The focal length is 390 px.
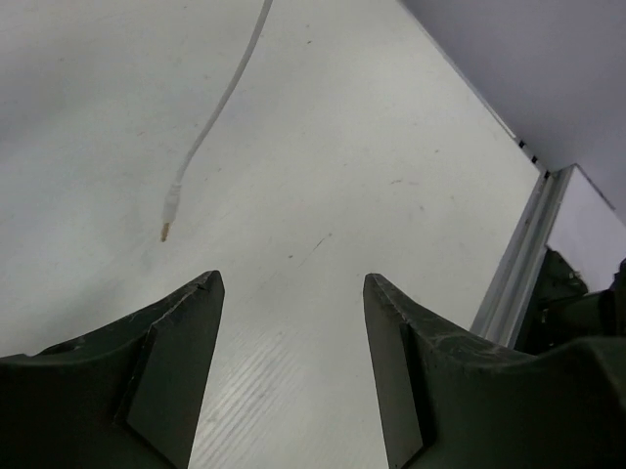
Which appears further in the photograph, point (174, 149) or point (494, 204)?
point (494, 204)

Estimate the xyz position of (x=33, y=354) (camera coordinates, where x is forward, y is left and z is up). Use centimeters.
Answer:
(19.3, 13.8, -5.9)

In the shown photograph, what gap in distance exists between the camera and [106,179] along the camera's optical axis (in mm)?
239

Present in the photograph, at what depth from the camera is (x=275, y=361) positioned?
0.827ft

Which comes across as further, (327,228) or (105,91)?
(327,228)

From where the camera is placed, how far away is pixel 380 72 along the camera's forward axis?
414 millimetres

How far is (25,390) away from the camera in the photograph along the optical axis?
48 mm

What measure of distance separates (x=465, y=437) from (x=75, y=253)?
0.731ft

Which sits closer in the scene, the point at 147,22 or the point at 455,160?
the point at 147,22

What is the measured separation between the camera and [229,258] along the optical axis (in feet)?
0.857

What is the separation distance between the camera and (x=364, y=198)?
1.115ft

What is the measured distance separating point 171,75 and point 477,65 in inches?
17.50

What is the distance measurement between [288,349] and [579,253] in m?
0.432

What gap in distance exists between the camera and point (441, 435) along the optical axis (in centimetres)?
6.7

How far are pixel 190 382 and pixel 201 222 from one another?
0.162m

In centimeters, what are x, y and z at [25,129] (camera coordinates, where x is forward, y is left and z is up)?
(22.6, 16.7, 6.5)

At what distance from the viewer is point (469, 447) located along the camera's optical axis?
0.060 metres

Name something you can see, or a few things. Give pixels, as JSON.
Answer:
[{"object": "cord", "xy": [209, 126]}]
